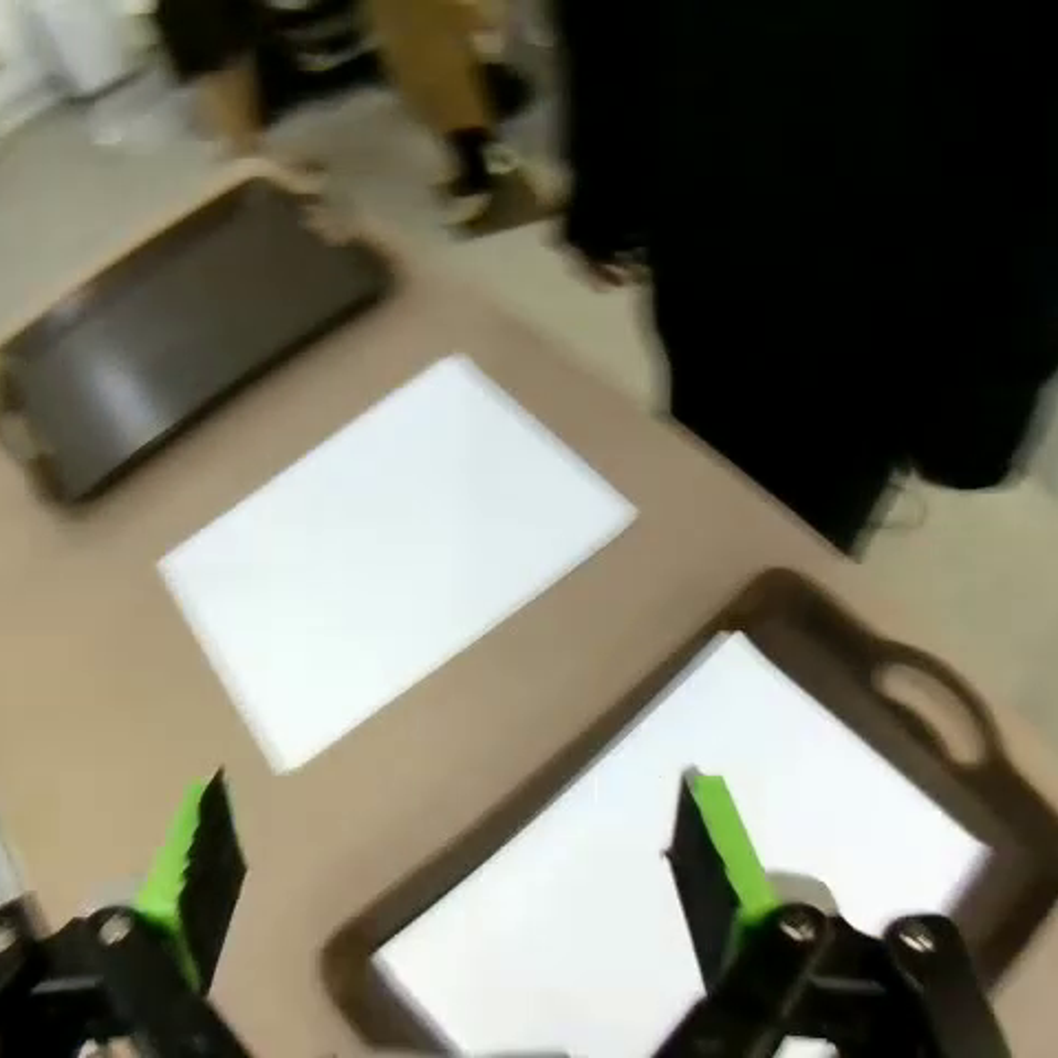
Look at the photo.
I need the length of the white sheet @ (444, 508).
(A) 16.1 cm
(B) 4.6 cm
(C) 30.2 cm
(D) 8.6 cm

(C) 30.2 cm

Can you tell how far the white sheet @ (444, 508) is from the camera?
(A) 12.8 cm
(B) 58.2 cm
(C) 27.3 cm
(D) 124.4 cm

(B) 58.2 cm

